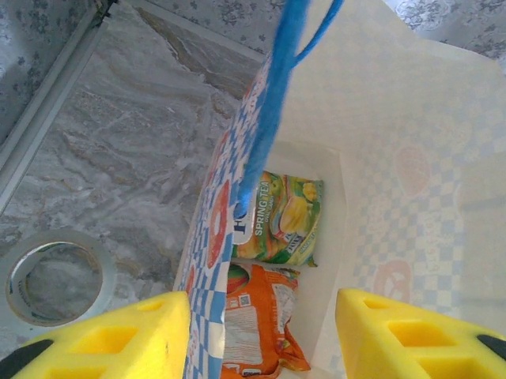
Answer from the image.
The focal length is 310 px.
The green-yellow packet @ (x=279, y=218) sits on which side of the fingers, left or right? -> Right
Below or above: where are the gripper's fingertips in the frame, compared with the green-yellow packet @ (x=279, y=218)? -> Below
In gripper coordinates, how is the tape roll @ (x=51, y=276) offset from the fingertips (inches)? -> Left 8.9 in, down 6.2 in and forward 7.5 in
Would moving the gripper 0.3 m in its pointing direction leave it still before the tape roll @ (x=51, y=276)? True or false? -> False
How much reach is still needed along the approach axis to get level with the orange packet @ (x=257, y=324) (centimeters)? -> 17.1 cm
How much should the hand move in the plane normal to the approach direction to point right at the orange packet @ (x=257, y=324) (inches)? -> Left 0.1 in and down 8.1 in
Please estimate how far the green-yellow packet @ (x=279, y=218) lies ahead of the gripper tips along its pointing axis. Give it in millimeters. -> 280 mm
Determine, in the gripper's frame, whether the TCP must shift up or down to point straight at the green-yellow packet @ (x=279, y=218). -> Down
